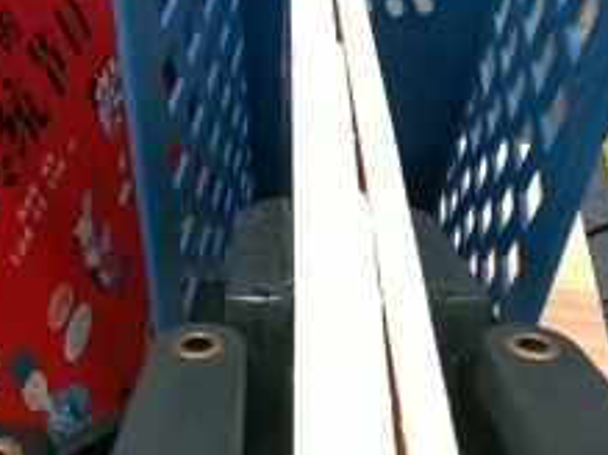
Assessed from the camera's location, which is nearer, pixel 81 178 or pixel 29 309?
pixel 29 309

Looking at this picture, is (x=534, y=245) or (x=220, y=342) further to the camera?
(x=534, y=245)

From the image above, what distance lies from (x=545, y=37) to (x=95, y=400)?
15.7 cm

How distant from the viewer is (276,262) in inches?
3.40

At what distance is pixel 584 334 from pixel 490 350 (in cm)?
24.7

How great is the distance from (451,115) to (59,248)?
0.157 metres

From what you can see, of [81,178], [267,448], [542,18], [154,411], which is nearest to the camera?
[154,411]

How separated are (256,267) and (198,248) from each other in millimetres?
91

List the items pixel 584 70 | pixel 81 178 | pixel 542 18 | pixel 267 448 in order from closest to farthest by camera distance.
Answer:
pixel 267 448 → pixel 584 70 → pixel 542 18 → pixel 81 178

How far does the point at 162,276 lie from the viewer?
0.136 m

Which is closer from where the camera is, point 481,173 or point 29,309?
point 29,309

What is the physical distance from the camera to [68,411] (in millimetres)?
166

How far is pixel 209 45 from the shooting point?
0.161 metres

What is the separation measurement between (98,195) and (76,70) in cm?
3.7

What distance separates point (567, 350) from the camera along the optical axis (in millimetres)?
71

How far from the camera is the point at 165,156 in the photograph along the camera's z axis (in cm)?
13.0

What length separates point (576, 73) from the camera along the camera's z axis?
114 mm

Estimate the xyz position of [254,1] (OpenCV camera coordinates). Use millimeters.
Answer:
(-18, -80, 210)

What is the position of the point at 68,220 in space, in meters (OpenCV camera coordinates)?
(-0.066, -0.002, 0.166)

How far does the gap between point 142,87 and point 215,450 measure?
0.076 m

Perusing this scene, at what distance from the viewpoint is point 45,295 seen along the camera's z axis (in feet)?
0.512

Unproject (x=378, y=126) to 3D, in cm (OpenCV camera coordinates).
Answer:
(1.2, -1.6, 9.5)

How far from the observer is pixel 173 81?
0.138 metres
